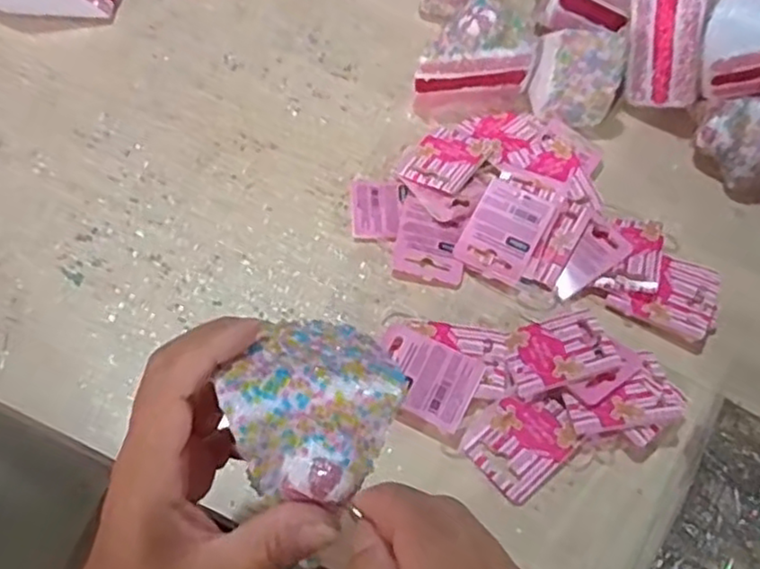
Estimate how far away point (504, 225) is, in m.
0.436
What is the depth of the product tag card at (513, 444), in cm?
37.9
